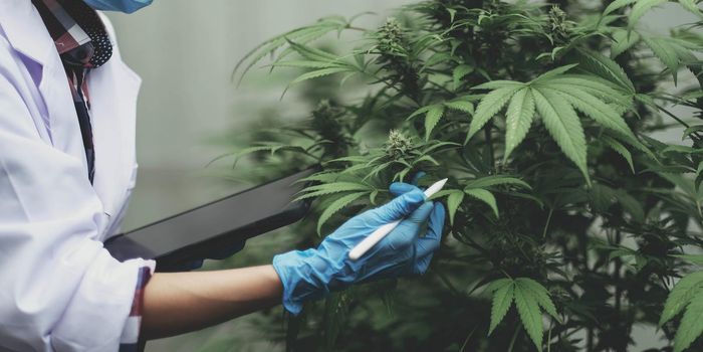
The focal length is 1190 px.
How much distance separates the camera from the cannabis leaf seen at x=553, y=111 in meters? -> 1.2 meters.
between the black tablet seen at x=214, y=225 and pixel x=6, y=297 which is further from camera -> The black tablet seen at x=214, y=225.
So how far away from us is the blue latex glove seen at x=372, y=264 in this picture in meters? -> 1.4 meters.
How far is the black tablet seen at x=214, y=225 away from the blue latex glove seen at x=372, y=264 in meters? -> 0.2 meters.
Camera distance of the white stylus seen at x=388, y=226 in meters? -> 1.3 meters.
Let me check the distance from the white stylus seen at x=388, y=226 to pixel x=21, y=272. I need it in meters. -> 0.4 meters.
